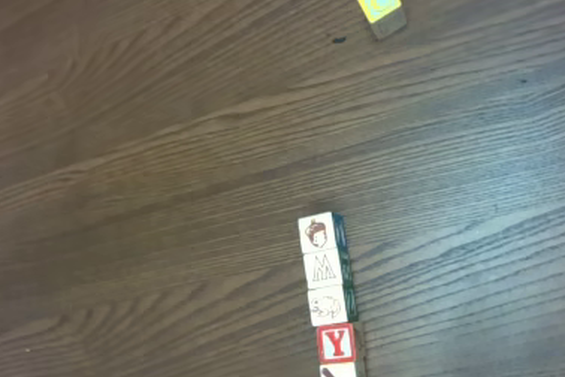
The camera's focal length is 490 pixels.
Could a parallel gripper set to 62 mm close around the red-lettered block?
Yes.

Along the viewing direction, how far away is the red-lettered block?
386 mm.

